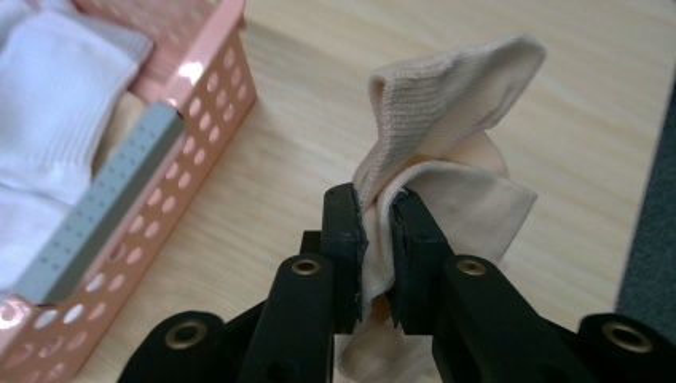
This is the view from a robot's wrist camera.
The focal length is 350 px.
Estimate the camera's range to the surface at (589, 256).
A. 98 millimeters
B. 199 millimeters
C. 140 millimeters

B.

Range to the surface at (45, 101)?
A. 41 millimeters
B. 89 millimeters
C. 18 millimeters
D. 195 millimeters

D.

How far off is the surface at (316, 31) from the surface at (589, 256)?
A. 328 millimeters
B. 223 millimeters

B.

Is the separation between the surface at (353, 273) and the camera under 170 millimeters?
A. No
B. Yes

B.

If I'm looking through this camera, how far away is the surface at (56, 126)?
A. 76 millimeters
B. 191 millimeters
C. 48 millimeters
D. 121 millimeters

B.

depth of the surface at (638, 37)
A. 243 millimeters
B. 116 millimeters

A.

Tell me the distance from the viewpoint to the surface at (359, 217).
A. 195 millimeters
B. 418 millimeters
C. 91 millimeters

C.

What's the z-distance of the surface at (316, 31) from the camera?
A. 368 millimeters
B. 242 millimeters
C. 159 millimeters
D. 559 millimeters

B.

